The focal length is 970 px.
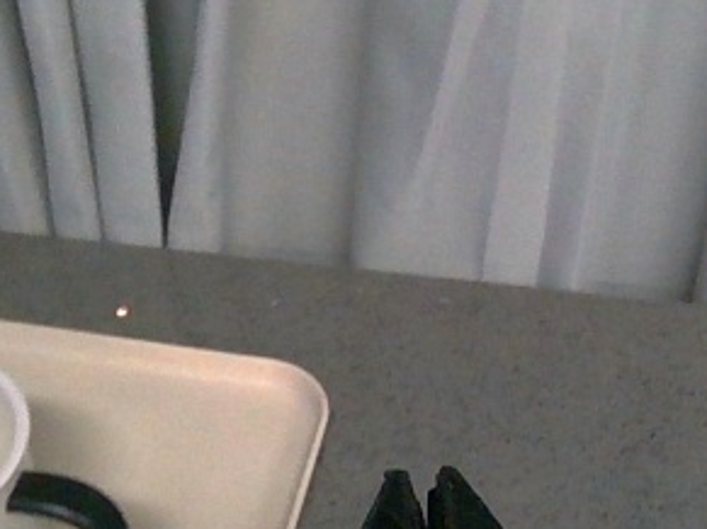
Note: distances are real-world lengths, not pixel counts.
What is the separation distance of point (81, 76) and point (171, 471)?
22.1 cm

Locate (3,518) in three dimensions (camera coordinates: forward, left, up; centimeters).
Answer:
(29.7, 10.8, -7.9)

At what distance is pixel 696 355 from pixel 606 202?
0.090m

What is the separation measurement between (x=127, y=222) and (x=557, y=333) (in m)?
0.252

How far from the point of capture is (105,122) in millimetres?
521

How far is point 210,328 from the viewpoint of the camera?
50.5 centimetres

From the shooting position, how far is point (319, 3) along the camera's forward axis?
46.5 centimetres

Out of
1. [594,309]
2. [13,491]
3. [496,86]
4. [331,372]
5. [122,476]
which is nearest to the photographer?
[13,491]

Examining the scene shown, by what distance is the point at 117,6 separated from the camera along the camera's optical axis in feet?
1.563

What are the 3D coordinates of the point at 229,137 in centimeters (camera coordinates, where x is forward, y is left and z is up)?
(52.1, 6.7, 6.8)

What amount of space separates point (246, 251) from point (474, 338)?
152 mm

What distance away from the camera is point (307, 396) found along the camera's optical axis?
1.489ft

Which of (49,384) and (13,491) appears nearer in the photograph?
(13,491)

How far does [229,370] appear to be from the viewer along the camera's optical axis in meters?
0.469

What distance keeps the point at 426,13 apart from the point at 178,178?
18.2 cm

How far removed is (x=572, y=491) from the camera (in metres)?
0.411

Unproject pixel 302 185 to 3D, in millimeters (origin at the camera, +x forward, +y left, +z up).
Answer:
(537, 28, 44)

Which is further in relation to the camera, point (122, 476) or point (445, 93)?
point (445, 93)

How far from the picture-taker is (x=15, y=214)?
0.571 m

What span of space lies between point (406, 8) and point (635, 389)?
211 mm

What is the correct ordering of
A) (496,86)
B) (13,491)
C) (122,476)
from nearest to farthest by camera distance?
1. (13,491)
2. (122,476)
3. (496,86)

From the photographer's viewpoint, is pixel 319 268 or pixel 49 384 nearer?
pixel 49 384

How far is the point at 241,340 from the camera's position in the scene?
1.633ft
